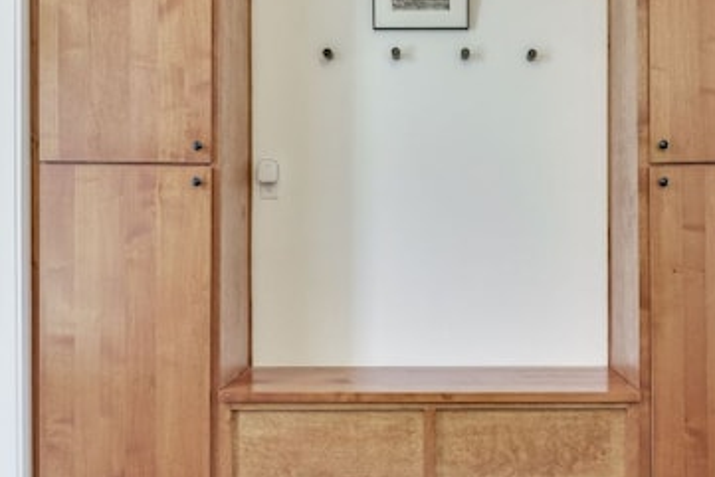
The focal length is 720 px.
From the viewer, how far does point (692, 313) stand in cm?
219

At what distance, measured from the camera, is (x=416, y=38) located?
8.89 ft

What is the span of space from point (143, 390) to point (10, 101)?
0.99 meters

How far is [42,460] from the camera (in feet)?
8.19

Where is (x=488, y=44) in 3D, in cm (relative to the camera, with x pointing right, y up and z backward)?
(50, 74, -267)

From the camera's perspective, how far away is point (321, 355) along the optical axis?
281cm

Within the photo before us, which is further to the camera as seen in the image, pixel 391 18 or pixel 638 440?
pixel 391 18

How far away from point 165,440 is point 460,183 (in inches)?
52.4

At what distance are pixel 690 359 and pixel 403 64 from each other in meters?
1.48

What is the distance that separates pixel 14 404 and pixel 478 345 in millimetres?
1539

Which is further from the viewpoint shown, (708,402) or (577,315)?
(577,315)

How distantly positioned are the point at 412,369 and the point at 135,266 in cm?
103

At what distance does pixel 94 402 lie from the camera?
2.46m

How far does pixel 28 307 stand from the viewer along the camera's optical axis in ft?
8.13

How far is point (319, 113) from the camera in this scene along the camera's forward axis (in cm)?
277

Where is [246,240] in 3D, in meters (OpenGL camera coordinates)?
(-0.40, 0.00, -2.77)

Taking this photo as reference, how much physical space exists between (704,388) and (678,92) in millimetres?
960

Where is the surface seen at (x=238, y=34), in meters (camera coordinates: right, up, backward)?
(-0.41, 0.73, -2.64)

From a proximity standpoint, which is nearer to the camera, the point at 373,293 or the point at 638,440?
the point at 638,440

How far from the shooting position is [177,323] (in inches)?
95.5

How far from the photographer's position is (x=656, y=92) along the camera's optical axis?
219 centimetres
